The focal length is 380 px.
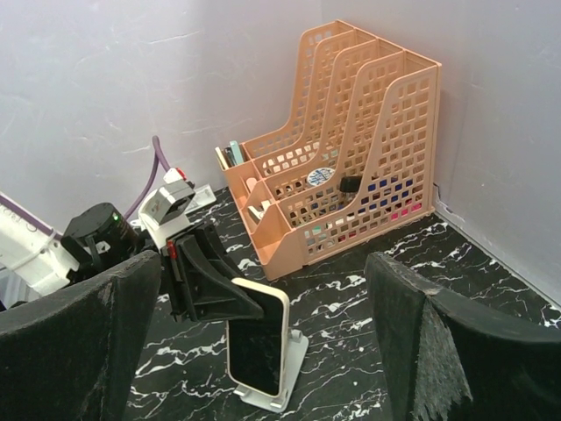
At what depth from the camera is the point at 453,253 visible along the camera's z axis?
611 mm

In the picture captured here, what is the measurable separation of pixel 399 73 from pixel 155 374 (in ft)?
1.931

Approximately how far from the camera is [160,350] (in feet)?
1.922

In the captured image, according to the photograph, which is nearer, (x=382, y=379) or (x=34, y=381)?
(x=34, y=381)

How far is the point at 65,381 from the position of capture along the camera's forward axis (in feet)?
0.272

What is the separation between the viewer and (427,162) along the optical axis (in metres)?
0.617

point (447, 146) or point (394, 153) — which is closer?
point (394, 153)

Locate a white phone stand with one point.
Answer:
(287, 368)

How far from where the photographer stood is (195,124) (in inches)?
32.56

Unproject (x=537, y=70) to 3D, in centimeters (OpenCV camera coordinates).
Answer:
(29.9, -16.2, 43.8)

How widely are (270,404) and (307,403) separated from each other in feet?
0.155

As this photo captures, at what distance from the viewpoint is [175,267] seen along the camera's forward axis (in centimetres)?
41.9

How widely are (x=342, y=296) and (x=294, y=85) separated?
1.480 ft

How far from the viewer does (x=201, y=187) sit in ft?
2.959

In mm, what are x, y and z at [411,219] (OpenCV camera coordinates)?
(236, 17, 682)

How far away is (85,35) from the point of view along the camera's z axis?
66.6 cm

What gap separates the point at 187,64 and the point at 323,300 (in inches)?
20.68

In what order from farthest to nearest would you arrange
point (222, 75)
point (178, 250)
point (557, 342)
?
point (222, 75) > point (178, 250) > point (557, 342)
